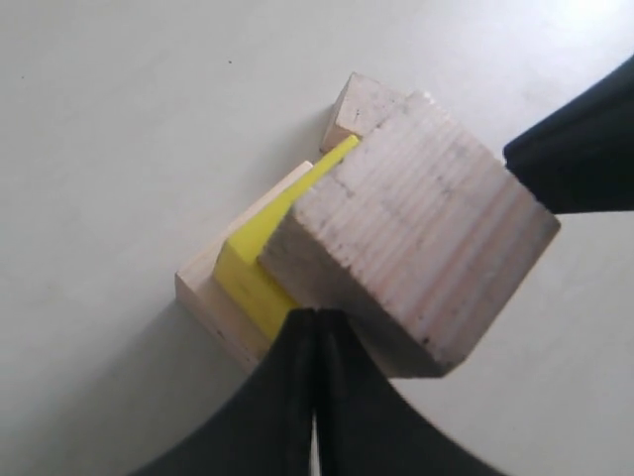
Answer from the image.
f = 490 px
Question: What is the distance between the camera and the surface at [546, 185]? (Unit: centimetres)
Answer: Roughly 12 cm from the viewpoint.

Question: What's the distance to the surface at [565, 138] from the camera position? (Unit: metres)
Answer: 0.11 m or so.

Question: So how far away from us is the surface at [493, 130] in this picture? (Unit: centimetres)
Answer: I'd say 37 cm.

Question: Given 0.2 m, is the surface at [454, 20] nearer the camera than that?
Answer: no

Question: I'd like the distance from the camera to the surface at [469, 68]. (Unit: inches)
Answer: Close to 15 in.

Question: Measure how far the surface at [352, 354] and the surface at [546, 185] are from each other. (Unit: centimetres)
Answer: 6 cm or so.

